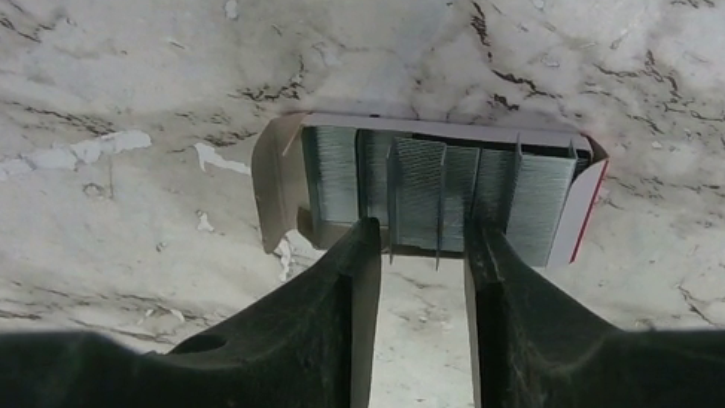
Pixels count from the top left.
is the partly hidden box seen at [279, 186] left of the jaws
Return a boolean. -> True
